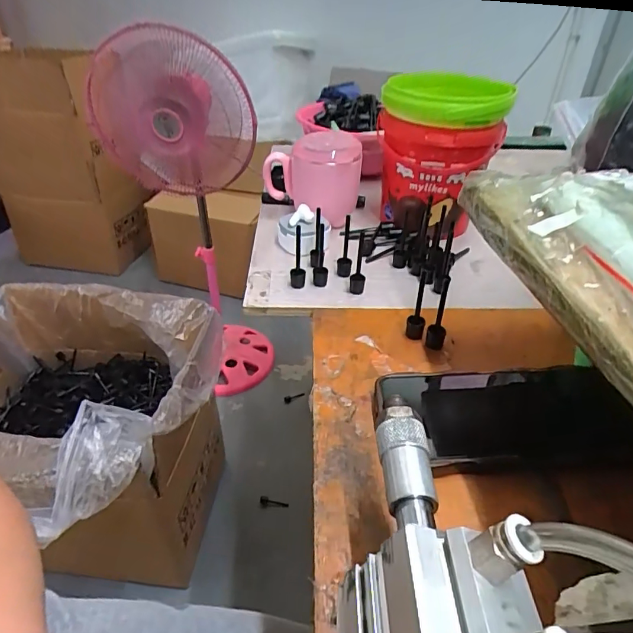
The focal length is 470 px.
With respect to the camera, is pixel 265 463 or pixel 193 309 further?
pixel 265 463

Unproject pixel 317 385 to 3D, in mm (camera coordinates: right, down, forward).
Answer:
(1, 51, 348)

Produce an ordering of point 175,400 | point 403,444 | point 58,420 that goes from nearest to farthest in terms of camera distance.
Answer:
point 403,444
point 175,400
point 58,420

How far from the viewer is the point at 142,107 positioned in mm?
961

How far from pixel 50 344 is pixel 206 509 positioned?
1.587 feet

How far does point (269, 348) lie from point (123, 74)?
31.77 inches

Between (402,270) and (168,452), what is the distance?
44.7 cm

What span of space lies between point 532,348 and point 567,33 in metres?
1.452

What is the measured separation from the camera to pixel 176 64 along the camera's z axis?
0.914 metres

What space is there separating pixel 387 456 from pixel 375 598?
63 millimetres

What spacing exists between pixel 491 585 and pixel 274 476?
103.3 centimetres

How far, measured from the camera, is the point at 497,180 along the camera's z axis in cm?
31.0

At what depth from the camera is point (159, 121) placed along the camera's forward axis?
0.916 metres

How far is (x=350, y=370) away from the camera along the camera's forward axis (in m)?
0.361

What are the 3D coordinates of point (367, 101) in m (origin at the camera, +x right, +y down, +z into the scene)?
(0.072, -0.304, 0.660)

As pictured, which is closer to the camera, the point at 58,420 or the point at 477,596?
the point at 477,596

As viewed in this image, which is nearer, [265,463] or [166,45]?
[166,45]

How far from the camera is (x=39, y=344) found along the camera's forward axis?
1.001m

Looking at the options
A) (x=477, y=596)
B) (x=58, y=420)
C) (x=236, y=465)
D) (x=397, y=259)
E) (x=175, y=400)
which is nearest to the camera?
(x=477, y=596)

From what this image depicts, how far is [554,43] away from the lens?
1374 mm

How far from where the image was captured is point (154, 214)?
1.562 metres

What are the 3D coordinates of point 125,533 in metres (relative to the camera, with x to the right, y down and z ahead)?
(-0.290, 0.330, 0.707)

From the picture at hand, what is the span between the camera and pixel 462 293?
0.476 metres
